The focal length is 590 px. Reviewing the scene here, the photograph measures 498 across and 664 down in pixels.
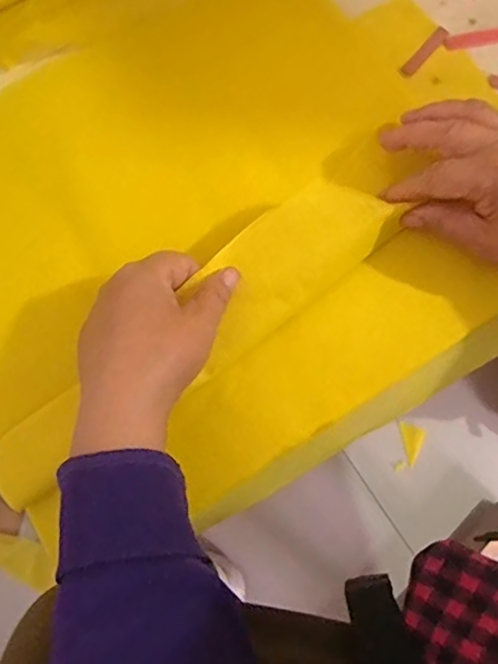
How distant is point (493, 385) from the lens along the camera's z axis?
0.78 metres

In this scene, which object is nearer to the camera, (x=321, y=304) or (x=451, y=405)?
(x=321, y=304)

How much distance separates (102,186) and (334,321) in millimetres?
185

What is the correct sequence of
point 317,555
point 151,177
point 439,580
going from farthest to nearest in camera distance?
point 317,555
point 151,177
point 439,580

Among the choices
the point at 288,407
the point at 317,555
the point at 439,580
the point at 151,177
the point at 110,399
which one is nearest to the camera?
the point at 110,399

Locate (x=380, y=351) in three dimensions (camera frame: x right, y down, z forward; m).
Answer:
(0.084, 0.013, 0.382)

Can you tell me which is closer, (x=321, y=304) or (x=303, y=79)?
(x=321, y=304)

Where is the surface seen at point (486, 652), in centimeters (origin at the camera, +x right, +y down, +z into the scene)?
(11.2, 15.2, 28.0)

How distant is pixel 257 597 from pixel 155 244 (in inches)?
19.61

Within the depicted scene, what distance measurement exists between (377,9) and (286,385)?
0.978ft

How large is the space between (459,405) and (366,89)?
1.634 feet

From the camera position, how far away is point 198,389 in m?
0.37

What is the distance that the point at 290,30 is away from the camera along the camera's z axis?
1.463ft

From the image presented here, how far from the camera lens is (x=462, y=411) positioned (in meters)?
0.79

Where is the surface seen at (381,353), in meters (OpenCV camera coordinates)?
(0.085, 0.014, 0.382)

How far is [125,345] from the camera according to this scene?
296mm

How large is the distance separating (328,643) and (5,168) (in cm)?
37.6

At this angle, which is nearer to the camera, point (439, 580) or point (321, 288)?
point (439, 580)

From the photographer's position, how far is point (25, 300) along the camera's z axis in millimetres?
392

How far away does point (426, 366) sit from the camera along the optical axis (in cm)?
38.0

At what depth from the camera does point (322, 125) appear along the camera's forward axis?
416mm

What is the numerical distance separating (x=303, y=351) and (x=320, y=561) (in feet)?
1.48

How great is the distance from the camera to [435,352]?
0.38 m
